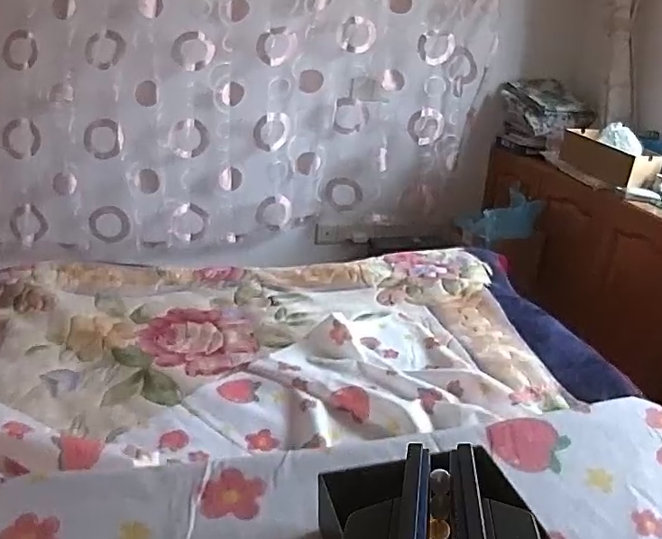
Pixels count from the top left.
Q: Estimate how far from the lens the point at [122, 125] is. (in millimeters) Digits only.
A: 1879
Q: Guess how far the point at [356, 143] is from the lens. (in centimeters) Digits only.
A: 216
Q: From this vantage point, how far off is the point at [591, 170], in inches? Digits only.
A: 71
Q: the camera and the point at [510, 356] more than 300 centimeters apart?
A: Nope
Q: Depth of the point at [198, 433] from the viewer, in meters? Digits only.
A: 0.86
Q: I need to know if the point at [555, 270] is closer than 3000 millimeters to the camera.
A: Yep
